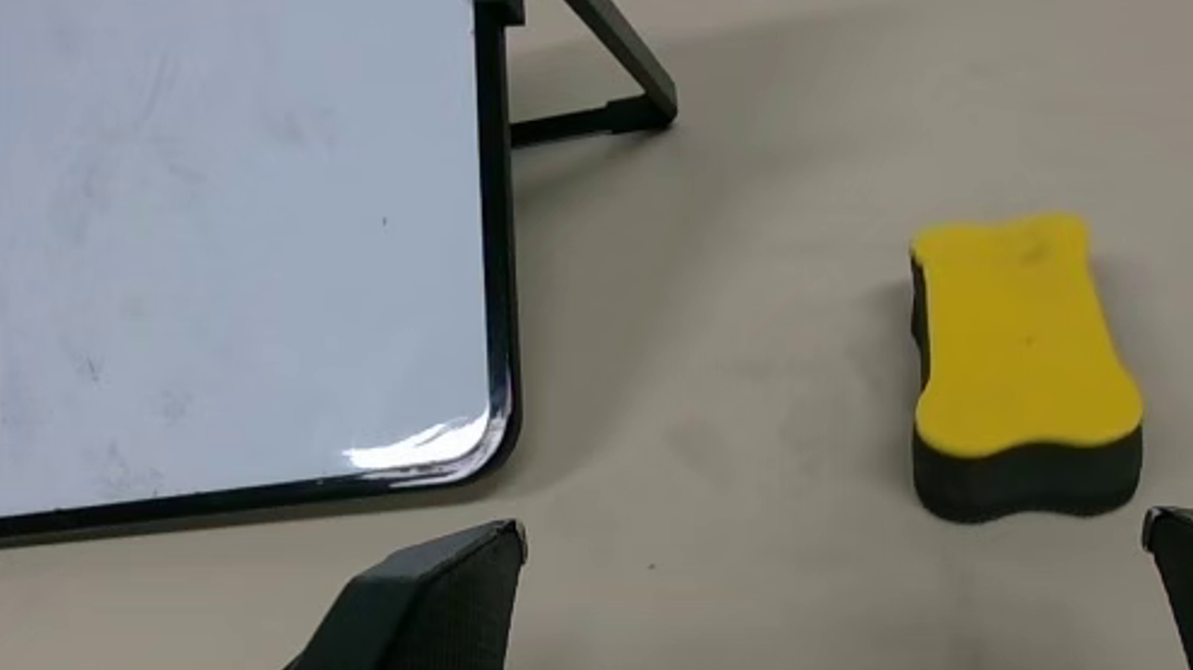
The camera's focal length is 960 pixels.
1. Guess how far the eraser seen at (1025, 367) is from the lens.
157 mm
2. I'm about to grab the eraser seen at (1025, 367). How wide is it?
33 mm
